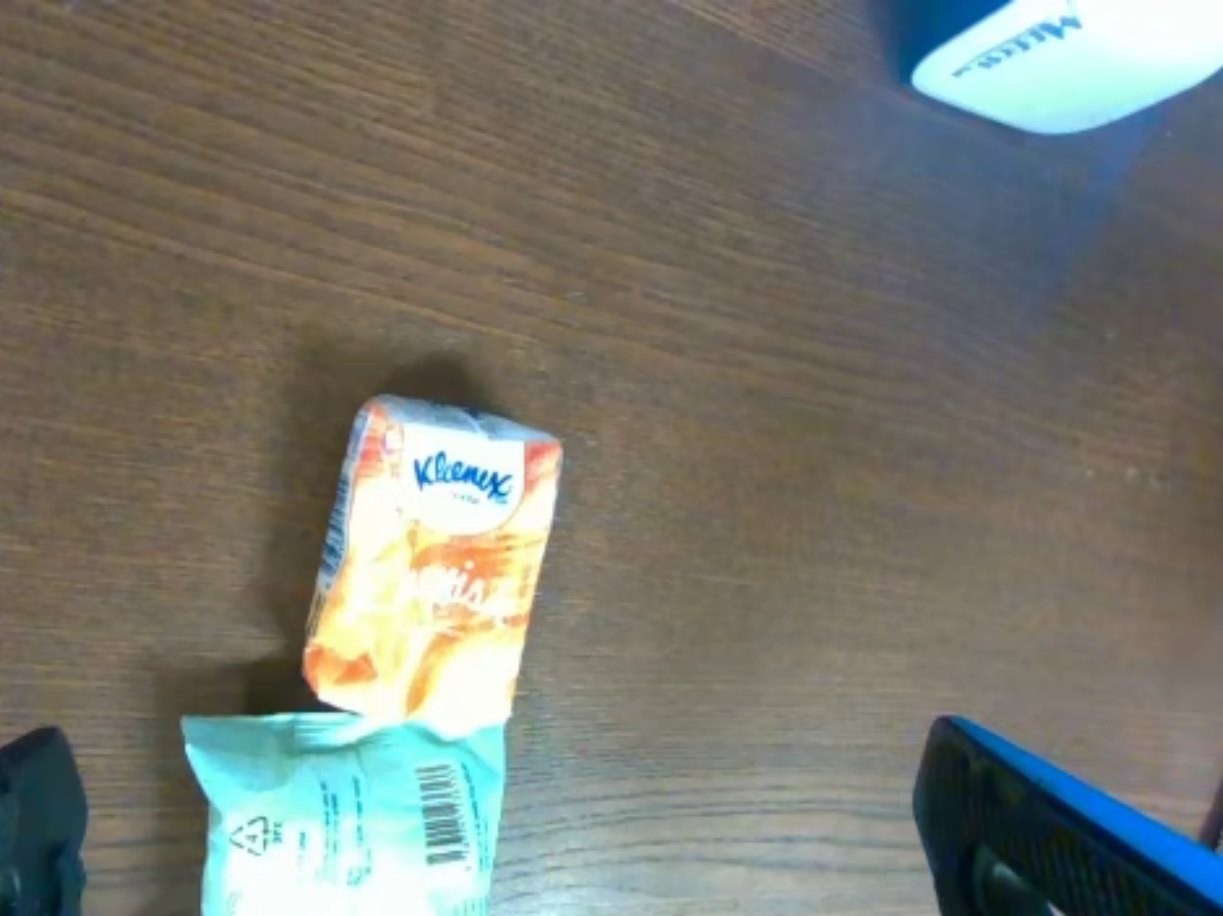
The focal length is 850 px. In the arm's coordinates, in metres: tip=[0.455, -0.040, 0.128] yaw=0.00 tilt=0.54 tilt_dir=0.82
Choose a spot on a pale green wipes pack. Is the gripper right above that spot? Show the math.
Pale green wipes pack: pixel (355, 805)
Going straight down, the gripper lands at: (311, 570)
Offset right in the image ≈ 0.007 m
Offset up in the image ≈ -0.054 m
Image right, in the arm's axes = (cos(yaw), sin(yaw)) = (cos(0.00), sin(0.00)) = (1.000, 0.000)
Image up, in the arm's axes = (-sin(yaw), cos(yaw)) = (0.000, 1.000)
Move = offset right × image right + offset up × image up = 0.007 × (1.000, 0.000) + (-0.054) × (0.000, 1.000) = (0.007, -0.054) m
Target = tip + move = (0.455, -0.040) + (0.007, -0.054) = (0.462, -0.094) m
Distance to move = √(0.007² + (-0.054)²) = 0.054 m
Lined up (within 0.02 m)? 0.054 ≥ 0.02, so no
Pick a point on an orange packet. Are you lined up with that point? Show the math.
Orange packet: pixel (436, 538)
Going straight down, the gripper lands at: (311, 570)
Offset right in the image ≈ 0.028 m
Offset up in the image ≈ 0.009 m
Image right, in the arm's axes = (cos(yaw), sin(yaw)) = (cos(0.00), sin(0.00)) = (1.000, 0.000)
Image up, in the arm's axes = (-sin(yaw), cos(yaw)) = (0.000, 1.000)
Move = offset right × image right + offset up × image up = 0.028 × (1.000, 0.000) + 0.009 × (0.000, 1.000) = (0.028, 0.009) m
Target = tip + move = (0.455, -0.040) + (0.028, 0.009) = (0.483, -0.031) m
Distance to move = √(0.028² + 0.009²) = 0.029 m
Lined up (within 0.02 m)? 0.029 ≥ 0.02, so no
